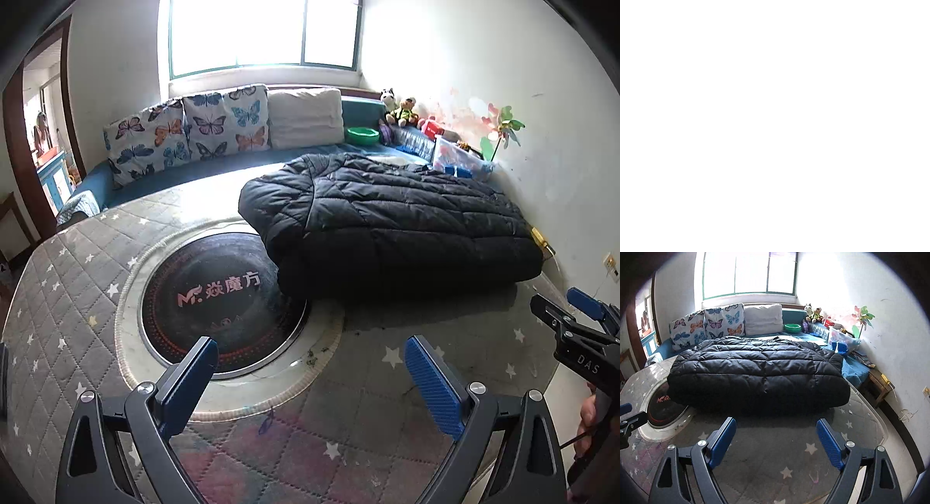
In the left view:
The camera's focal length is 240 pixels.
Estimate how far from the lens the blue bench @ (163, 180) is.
110.4 cm
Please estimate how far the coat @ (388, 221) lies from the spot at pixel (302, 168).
10.0 cm
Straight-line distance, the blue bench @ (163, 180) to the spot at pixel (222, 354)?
134.9 cm
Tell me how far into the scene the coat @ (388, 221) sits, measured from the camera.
16.9 cm
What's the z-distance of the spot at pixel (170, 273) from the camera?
20.7 cm
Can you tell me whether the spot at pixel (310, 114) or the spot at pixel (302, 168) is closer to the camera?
the spot at pixel (302, 168)
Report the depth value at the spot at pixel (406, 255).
16.2 cm
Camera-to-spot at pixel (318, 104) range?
143.2 cm
